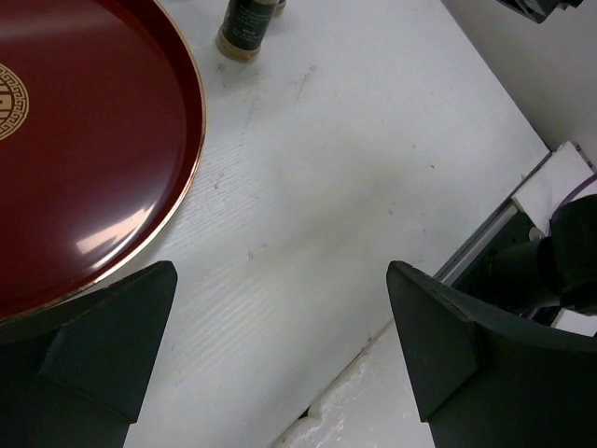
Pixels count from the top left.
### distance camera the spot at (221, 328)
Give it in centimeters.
That's 25.6 centimeters.

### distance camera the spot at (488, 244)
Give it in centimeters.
That's 38.6 centimeters.

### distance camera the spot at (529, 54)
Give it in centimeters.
That's 50.4 centimeters.

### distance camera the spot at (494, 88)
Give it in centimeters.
That's 49.6 centimeters.

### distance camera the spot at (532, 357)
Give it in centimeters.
That's 6.0 centimeters.

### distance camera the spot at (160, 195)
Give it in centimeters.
That's 26.5 centimeters.

